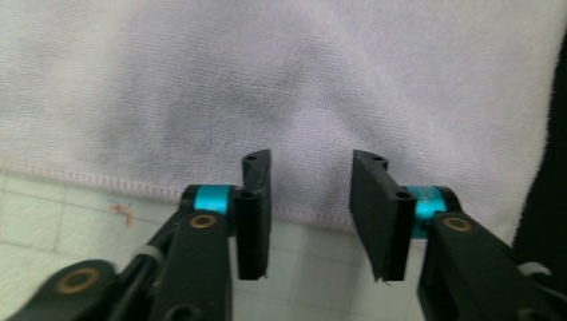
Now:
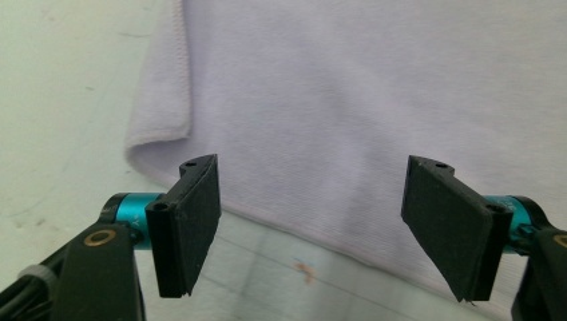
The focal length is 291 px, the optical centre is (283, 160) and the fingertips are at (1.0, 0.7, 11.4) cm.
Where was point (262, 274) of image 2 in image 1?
[74, 225]
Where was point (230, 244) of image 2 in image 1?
[25, 196]
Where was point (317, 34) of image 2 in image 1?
out of view
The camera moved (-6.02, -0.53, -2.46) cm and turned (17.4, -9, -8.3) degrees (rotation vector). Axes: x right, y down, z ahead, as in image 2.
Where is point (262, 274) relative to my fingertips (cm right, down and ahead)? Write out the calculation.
In image 1: (74, 225)
Lens distortion: small
Corrected for the turn = (74, 225) rotated by (-17.4, 9, 8.3) degrees = (107, 286)
Shift in x = 107 - 262 = -155 px
Pixels from centre = 107 - 283 = -176 px
Depth = (focal length × move right - pixels from centre × move ahead) / shift = (291 × (-6.02) - (-176) × (-2.46)) / (-155) = (-1751.82 - 432.96) / (-155) = -2184.78 / (-155) = 14.1 cm
Right of the camera = (x - centre x) × depth / focal length = (262 - 283) × 14.1 / 291 = -1.0 cm
Down from the camera = (y - centre y) × depth / focal length = (274 - 160) × 14.1 / 291 = 5.5 cm
From the fingertips = (right, down, depth) - fingertips = (-1.0, 5.5, 14.1) - (1.0, 0.7, 11.4) = (-2.0, 4.8, 2.7) cm
Between the fingers? no
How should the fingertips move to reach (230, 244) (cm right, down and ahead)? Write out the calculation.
In image 1: (25, 196)
Lens distortion: small
Corrected for the turn = (25, 196) rotated by (-17.4, 9, 8.3) degrees = (76, 248)
Shift in x = 76 - 230 = -154 px
Pixels from centre = 76 - 283 = -207 px
Depth = (focal length × move right - pixels from centre × move ahead) / shift = (291 × (-6.02) - (-207) × (-2.46)) / (-154) = (-1751.82 - 509.22) / (-154) = -2261.04 / (-154) = 14.7 cm
Right of the camera = (x - centre x) × depth / focal length = (230 - 283) × 14.7 / 291 = -2.7 cm
Down from the camera = (y - centre y) × depth / focal length = (244 - 160) × 14.7 / 291 = 4.2 cm
From the fingertips = (right, down, depth) - fingertips = (-2.7, 4.2, 14.7) - (1.0, 0.7, 11.4) = (-3.7, 3.5, 3.3) cm
Between the fingers? no
